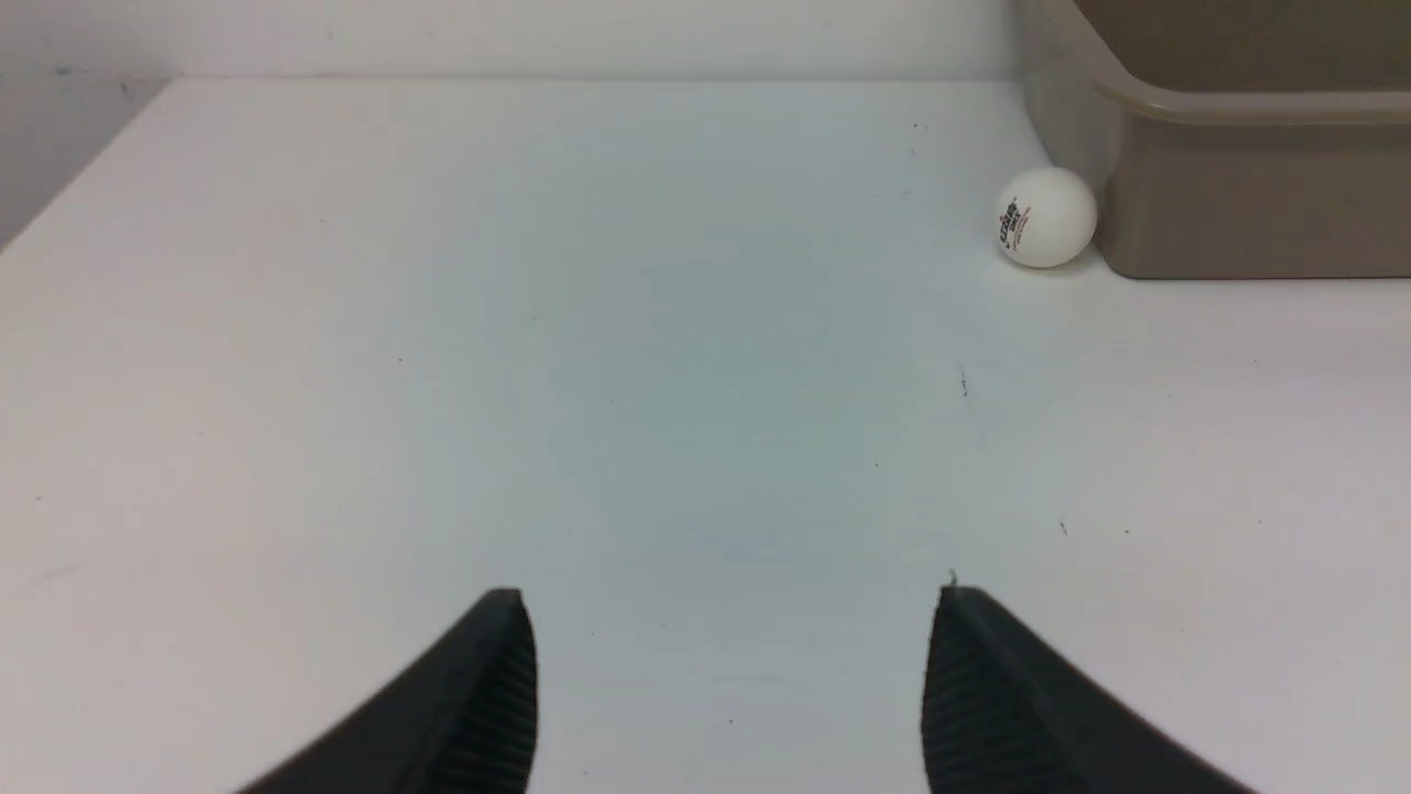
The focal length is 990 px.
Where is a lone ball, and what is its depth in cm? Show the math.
Position in the image: (1045, 217)
Edges: (1046, 167), (1046, 268)
Size in pixels = 268 - 167 = 101 px
True size: about 4.0 cm
Depth = focal length * true size / size in pixels = 990 * 4.0 / 101 = 39.2 cm
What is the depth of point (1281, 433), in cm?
34.1
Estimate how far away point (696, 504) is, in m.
0.313
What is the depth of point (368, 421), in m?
0.341
